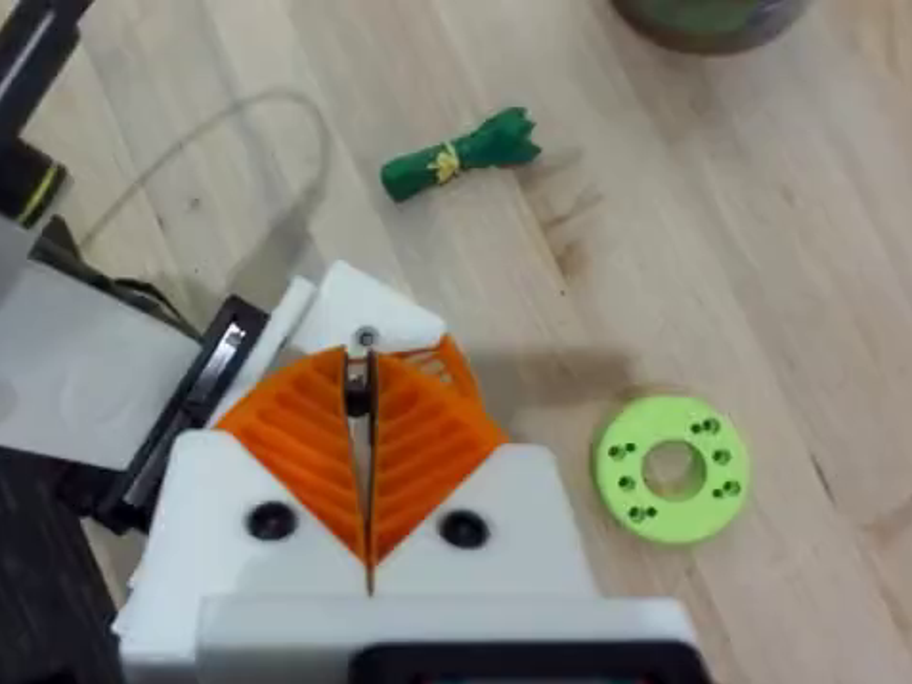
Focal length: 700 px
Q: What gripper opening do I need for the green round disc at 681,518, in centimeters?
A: 8.9 cm
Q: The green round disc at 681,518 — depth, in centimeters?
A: 41.5 cm
